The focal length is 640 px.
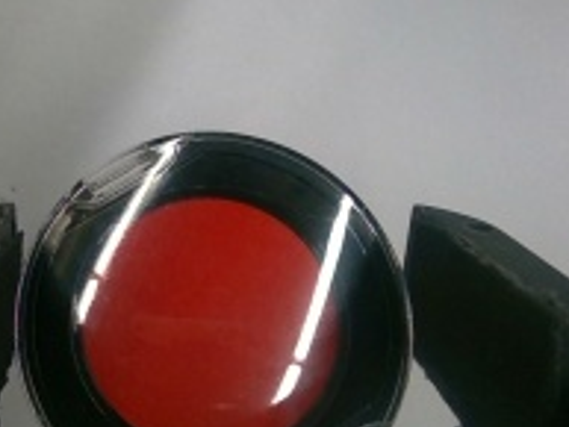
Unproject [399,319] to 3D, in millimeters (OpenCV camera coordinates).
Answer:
(15, 14, 90)

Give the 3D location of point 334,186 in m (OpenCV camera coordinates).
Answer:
(0.007, -0.004, 0.093)

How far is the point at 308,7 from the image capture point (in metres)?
0.200

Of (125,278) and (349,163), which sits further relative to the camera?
(349,163)

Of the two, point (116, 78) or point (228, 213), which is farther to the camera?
point (116, 78)

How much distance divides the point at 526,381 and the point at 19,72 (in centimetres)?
15.3

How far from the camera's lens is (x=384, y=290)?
0.297ft

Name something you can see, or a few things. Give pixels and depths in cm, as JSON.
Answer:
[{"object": "round red disc", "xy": [210, 328], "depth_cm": 8.4}]

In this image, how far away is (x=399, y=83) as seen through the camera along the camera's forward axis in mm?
195

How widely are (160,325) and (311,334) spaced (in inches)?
0.78

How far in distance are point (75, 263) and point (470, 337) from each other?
0.052 metres

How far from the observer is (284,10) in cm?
19.8

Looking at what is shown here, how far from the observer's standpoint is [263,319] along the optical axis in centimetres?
8.6

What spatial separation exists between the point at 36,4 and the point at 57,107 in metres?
0.037

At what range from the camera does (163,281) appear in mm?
84

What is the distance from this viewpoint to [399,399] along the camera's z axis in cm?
8.6

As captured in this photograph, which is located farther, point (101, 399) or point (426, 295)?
point (426, 295)

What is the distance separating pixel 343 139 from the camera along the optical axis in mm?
185
